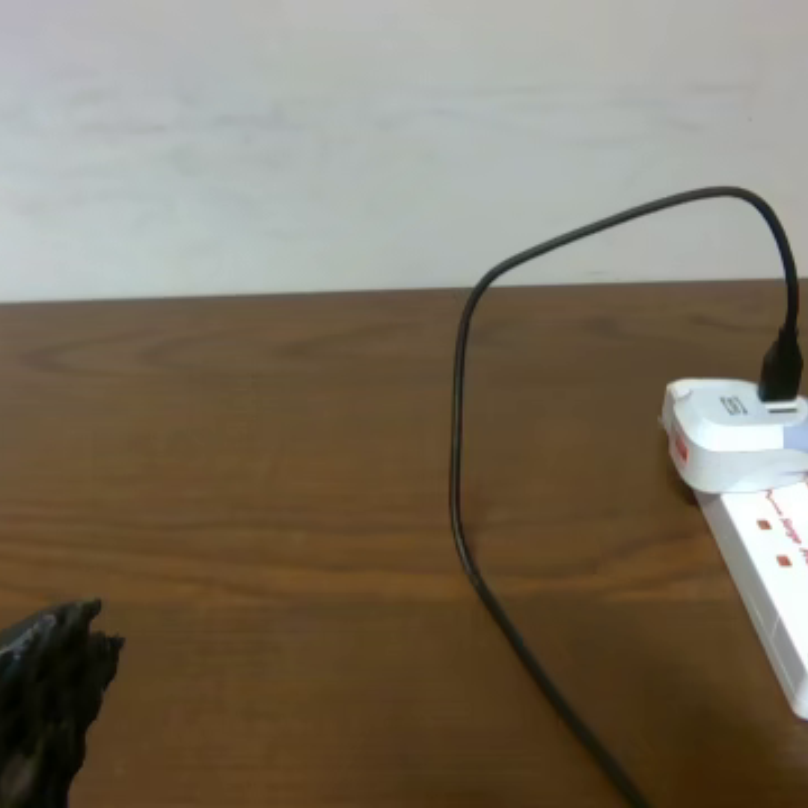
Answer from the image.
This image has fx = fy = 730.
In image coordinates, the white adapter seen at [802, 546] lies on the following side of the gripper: right.
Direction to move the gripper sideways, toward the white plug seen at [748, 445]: right.
